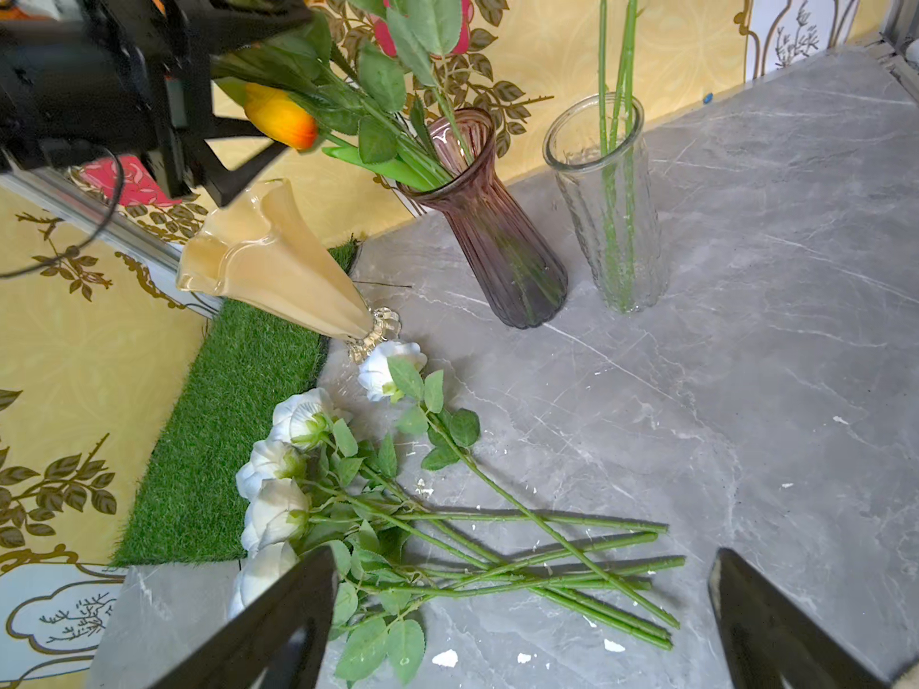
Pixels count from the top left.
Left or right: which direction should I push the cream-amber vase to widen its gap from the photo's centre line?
left
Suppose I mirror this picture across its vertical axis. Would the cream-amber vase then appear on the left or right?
right
